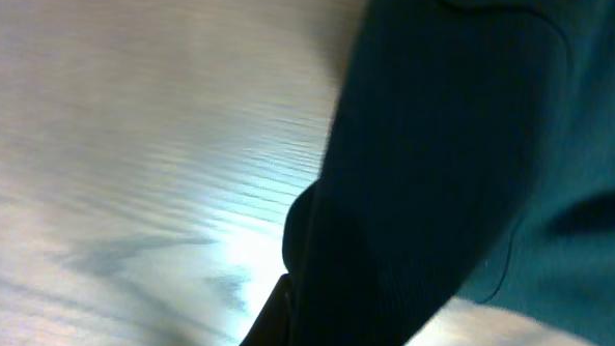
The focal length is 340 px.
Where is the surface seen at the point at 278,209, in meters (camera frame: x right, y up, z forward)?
(-0.019, -0.025, 0.226)

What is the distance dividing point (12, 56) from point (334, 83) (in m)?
0.208

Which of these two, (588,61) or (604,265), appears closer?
(588,61)

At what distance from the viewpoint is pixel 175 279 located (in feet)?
0.793

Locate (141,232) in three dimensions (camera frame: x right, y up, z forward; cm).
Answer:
(-11.6, -4.2, 23.6)

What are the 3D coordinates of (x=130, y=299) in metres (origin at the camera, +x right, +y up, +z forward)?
(-0.130, -0.093, 0.247)

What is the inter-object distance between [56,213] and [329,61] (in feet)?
0.708

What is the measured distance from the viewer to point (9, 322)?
0.257 m

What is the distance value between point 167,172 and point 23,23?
0.128m

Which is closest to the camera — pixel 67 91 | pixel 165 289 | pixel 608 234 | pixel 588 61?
pixel 588 61

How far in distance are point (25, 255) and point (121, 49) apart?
0.167 meters

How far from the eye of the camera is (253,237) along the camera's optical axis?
0.232 metres

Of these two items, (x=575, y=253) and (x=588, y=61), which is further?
(x=575, y=253)

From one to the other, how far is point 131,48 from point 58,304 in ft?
0.643

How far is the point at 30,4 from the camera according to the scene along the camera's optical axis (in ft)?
0.690

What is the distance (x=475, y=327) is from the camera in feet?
0.769

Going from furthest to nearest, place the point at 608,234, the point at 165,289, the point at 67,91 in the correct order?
the point at 165,289, the point at 67,91, the point at 608,234

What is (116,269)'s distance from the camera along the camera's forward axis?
24.3 centimetres

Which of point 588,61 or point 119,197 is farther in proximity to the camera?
point 119,197

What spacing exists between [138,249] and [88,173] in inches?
2.44

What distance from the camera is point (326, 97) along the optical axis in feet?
0.691

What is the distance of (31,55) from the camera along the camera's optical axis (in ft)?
0.710

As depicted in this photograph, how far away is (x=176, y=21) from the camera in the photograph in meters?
0.207
